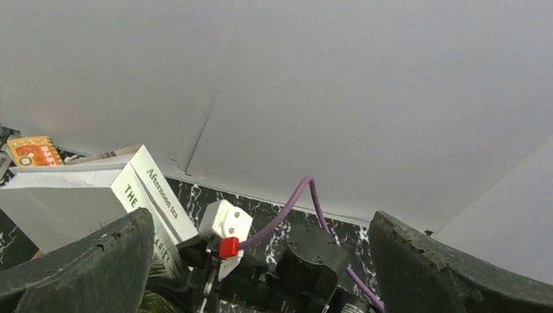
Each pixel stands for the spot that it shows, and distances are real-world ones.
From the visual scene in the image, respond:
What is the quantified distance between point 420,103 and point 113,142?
2.264 feet

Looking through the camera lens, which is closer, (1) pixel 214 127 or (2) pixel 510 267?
(1) pixel 214 127

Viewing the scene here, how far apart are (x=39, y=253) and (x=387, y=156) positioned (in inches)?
30.32

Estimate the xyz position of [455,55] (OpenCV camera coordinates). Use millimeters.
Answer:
(363, -204, 794)

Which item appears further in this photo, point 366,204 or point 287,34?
point 366,204

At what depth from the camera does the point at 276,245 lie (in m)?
0.849

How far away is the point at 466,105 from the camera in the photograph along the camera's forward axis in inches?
34.64

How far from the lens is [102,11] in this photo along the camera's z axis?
0.672 metres

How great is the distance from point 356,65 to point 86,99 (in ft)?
1.815

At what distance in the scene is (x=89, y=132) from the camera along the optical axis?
0.833m

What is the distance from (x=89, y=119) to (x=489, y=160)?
0.972 m

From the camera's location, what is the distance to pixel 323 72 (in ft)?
2.602

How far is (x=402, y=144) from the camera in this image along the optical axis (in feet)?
3.082

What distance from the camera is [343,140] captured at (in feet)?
3.006

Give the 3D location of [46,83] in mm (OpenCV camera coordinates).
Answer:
(-453, -144, 748)

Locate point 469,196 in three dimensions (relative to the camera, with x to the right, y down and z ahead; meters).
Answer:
(0.545, 0.114, 1.093)

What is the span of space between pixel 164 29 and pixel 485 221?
93.8 cm

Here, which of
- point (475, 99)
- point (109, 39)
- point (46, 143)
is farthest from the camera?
point (475, 99)

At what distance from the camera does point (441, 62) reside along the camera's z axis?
31.65 inches

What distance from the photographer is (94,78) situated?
75.2 cm

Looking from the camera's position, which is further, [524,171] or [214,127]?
[524,171]

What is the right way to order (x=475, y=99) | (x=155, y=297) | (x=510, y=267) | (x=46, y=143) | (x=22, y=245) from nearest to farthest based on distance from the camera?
(x=155, y=297)
(x=22, y=245)
(x=46, y=143)
(x=475, y=99)
(x=510, y=267)

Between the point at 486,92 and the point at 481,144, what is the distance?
0.156 metres
